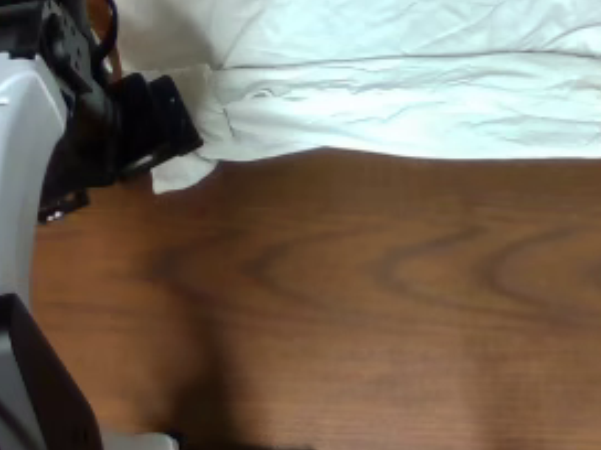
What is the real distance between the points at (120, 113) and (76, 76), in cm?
12.3
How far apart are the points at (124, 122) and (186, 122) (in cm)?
5.3
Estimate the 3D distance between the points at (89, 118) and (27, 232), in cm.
17.0
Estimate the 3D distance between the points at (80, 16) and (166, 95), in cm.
11.9
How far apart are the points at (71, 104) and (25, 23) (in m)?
0.056
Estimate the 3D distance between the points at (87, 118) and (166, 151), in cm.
9.1
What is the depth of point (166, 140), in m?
0.751
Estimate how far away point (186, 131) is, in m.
0.774
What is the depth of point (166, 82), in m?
0.795
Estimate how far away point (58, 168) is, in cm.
74.6
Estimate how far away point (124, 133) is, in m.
0.737
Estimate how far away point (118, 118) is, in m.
0.723
